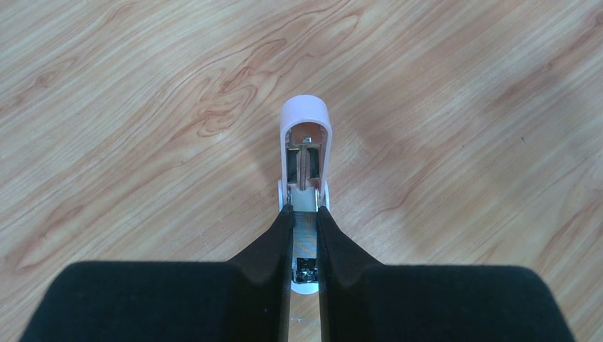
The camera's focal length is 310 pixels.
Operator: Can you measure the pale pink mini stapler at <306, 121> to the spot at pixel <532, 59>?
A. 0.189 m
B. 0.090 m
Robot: A. 0.189 m
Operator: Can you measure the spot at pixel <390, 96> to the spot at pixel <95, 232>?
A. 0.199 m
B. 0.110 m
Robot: A. 0.199 m
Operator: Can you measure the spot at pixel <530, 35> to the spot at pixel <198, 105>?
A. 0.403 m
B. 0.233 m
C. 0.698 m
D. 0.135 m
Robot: B. 0.233 m
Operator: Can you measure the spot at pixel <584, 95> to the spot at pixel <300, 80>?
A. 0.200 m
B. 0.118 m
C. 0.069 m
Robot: A. 0.200 m
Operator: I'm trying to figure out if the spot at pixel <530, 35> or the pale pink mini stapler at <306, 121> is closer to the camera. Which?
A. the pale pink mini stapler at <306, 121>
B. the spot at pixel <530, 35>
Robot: A. the pale pink mini stapler at <306, 121>
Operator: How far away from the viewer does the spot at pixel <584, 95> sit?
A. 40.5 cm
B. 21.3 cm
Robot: B. 21.3 cm
